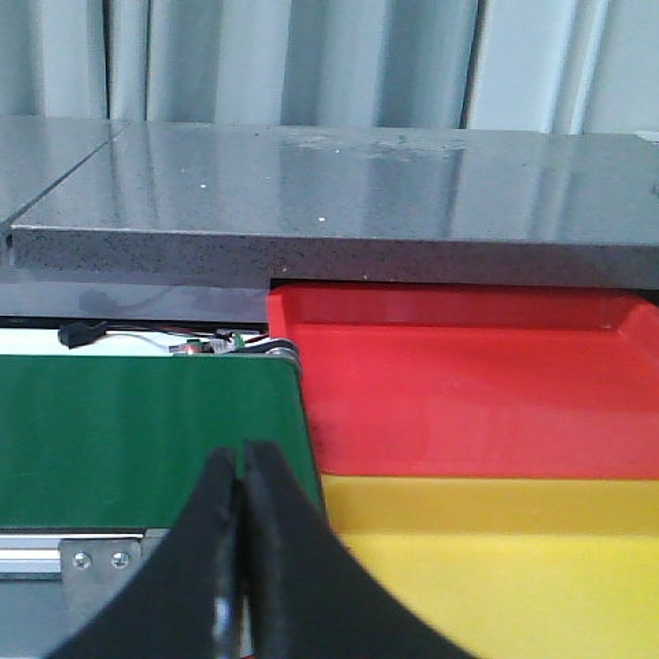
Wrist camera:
**Question:** Check whether the shallow red plastic tray at pixel (430, 380) sits less than 80 cm away from the jaw tips.
**Answer:** Yes

**Question:** Which side would I find the smooth yellow tray at pixel (522, 569) on relative to my fingers, left or right? Use a full sentence.
**Answer:** Measured against the claw, the smooth yellow tray at pixel (522, 569) lies right.

**Question:** After going 8 cm forward, am I still short of the smooth yellow tray at pixel (522, 569)?
**Answer:** Yes

**Question:** The smooth yellow tray at pixel (522, 569): does the gripper go up or down in its camera picture to point straight at it? Use a full sentence.
**Answer:** In the wrist camera frame, the gripper points at the smooth yellow tray at pixel (522, 569) by going down.

